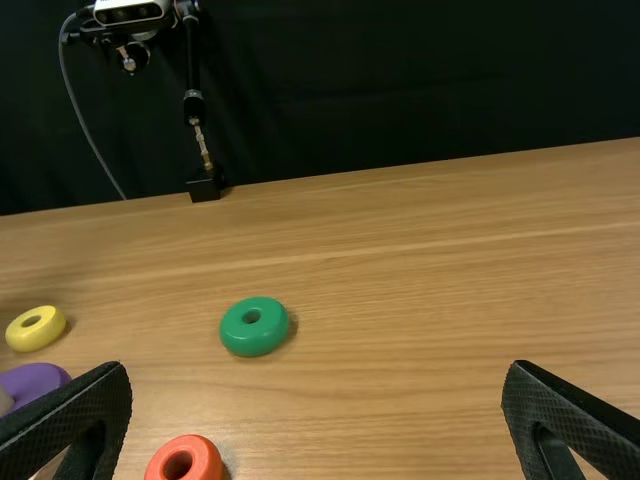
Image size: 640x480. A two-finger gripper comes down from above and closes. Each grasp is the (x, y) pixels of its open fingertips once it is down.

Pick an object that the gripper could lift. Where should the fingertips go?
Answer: [[210, 347], [300, 316]]

